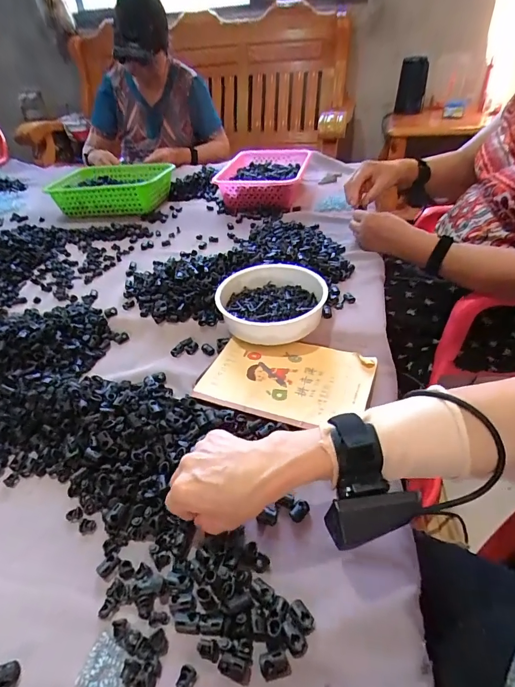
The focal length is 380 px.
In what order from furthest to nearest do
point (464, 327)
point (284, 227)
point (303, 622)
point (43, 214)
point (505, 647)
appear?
point (43, 214)
point (284, 227)
point (464, 327)
point (505, 647)
point (303, 622)

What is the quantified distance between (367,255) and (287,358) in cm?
32.1

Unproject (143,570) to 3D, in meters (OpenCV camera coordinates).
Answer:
(-0.100, 0.200, 0.331)

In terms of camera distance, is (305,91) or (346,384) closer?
(346,384)

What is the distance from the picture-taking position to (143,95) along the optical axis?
1334mm

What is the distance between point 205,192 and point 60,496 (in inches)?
35.05

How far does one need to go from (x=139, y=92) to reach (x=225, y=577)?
1501mm

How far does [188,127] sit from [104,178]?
0.66 meters

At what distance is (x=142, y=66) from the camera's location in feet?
3.93

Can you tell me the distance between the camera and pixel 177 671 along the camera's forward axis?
274mm

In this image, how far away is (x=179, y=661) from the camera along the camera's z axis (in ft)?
0.91

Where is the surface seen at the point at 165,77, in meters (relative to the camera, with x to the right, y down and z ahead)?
(-0.312, -0.896, 1.268)

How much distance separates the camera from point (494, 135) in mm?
757

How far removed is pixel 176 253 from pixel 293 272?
0.29 meters

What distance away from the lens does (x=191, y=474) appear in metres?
0.31

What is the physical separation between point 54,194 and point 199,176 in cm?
38.5

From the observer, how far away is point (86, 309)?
0.63m

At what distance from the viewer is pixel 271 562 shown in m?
0.33

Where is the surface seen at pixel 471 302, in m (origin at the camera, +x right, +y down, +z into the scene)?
(0.374, -0.072, 0.656)

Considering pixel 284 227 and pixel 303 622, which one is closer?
pixel 303 622

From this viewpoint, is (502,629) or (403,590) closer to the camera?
(403,590)

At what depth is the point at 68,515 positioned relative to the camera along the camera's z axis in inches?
14.73

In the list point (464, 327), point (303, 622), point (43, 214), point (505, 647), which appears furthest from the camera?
point (43, 214)
